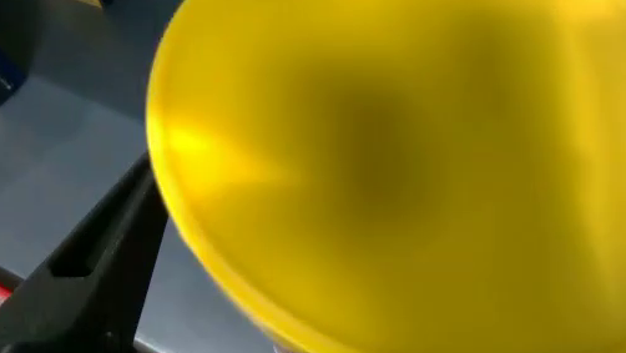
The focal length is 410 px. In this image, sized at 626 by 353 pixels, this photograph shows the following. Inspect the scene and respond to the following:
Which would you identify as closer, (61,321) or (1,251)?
(61,321)

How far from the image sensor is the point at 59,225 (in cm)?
28.4

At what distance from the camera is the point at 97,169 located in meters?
0.30

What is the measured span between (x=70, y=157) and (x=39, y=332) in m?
0.28

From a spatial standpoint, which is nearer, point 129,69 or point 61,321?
point 61,321

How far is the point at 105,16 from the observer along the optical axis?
35.6 cm

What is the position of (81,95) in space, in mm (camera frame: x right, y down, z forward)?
(-191, -67, 333)

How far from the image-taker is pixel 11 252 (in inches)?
10.88

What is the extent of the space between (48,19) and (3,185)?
157 millimetres

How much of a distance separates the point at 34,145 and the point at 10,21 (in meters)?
0.13

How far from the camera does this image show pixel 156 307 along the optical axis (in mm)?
259

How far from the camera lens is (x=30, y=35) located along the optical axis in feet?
1.15

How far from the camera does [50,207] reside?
290 mm

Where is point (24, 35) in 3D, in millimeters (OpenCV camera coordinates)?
(-252, -123, 349)

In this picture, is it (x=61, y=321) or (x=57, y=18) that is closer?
(x=61, y=321)

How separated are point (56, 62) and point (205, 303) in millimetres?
247

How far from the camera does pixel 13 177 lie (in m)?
0.30

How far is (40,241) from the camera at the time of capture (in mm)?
279

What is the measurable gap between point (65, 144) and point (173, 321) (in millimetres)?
167

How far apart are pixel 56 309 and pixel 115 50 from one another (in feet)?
1.10

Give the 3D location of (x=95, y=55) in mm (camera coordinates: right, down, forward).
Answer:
(-187, -104, 346)
